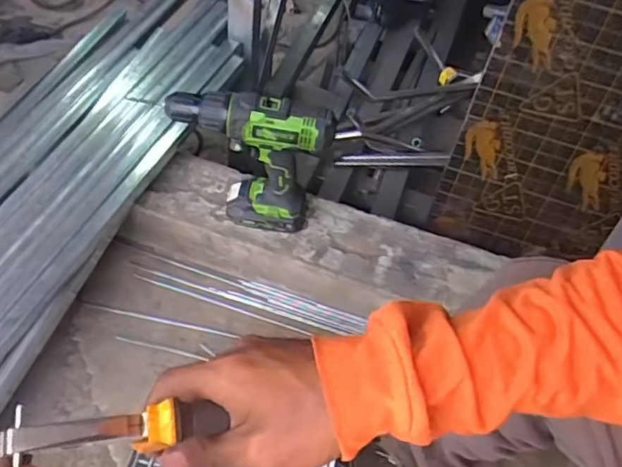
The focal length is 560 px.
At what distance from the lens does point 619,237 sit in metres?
0.894

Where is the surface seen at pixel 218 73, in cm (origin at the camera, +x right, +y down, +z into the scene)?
(-17.2, -29.8, 104.3)

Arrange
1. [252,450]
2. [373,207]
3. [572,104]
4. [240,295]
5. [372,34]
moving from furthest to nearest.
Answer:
[372,34] → [373,207] → [240,295] → [572,104] → [252,450]

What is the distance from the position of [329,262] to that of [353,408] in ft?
1.965

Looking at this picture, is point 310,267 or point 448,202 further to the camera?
point 448,202

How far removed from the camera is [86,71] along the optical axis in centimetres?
105.3

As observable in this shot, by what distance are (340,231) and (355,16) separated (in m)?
1.171

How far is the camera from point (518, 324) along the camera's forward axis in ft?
1.058

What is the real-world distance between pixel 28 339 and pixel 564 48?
2.775ft

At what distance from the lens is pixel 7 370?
74.2 centimetres

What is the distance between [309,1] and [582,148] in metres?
1.330

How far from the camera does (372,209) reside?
50.65 inches

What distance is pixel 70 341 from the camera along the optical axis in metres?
0.873

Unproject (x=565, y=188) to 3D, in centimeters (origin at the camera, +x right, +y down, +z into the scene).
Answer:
(42.2, -7.4, 92.9)

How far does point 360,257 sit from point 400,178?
1.373 feet

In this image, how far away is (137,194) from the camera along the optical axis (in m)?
0.884

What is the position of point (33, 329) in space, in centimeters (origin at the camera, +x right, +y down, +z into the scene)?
(-38.0, 13.2, 76.9)

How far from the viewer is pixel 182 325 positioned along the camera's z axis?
2.966 ft

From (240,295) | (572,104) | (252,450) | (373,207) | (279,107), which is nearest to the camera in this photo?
(252,450)

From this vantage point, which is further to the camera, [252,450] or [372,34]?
[372,34]

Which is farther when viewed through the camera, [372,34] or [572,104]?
[372,34]

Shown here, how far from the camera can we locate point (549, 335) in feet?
1.053

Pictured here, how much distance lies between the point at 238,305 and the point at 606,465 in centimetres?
64.9
